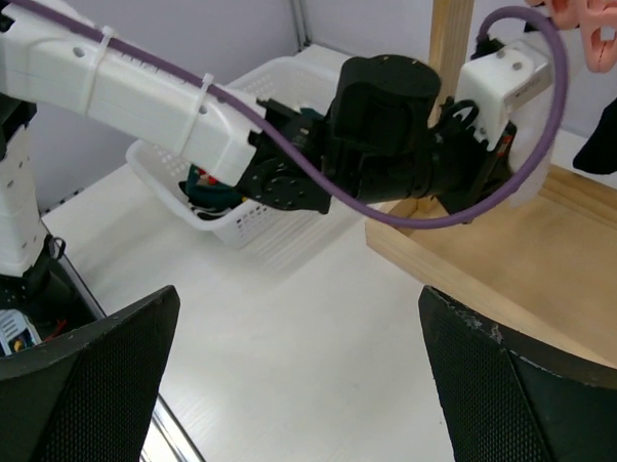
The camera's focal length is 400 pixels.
Q1. Find the depth of the spot at column 340, row 233. Use centimetres. Digits only.
A1. 58.8

Q2. Which is farther away in this picture, the spot at column 519, row 289 or the spot at column 449, row 45?
A2. spot at column 519, row 289

Q3. Find the distance between the spot at column 570, row 293 and the spot at column 340, row 233. Use centimetres. Digits only.
A3. 29.6

Q4. Estimate the camera's range to the spot at column 93, row 287. Use centimetres. Digits only.
A4. 59.7

Q5. Depth of the spot at column 570, row 293 from the viewer (centimetres)? Digits only.
A5. 46.8

Q6. how much farther is the spot at column 101, row 151 compared to the spot at column 66, row 454
Use centimetres. Digits only.
A6. 73.8

Q7. Not the pixel distance, the real one: how far is the spot at column 101, row 151 from the spot at column 519, row 289 (centimetres)? Digits only.
A7. 79.0

